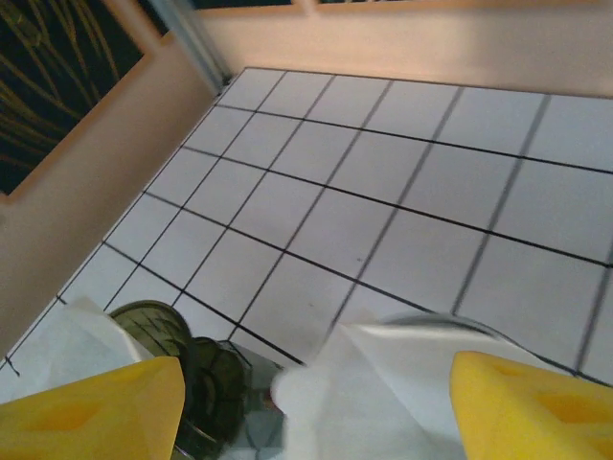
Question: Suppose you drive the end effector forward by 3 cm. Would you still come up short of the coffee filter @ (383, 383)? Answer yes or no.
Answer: yes

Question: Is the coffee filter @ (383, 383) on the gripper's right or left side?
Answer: right

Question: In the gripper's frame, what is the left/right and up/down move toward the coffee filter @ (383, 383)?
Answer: right: 3.2 cm, down: 6.3 cm

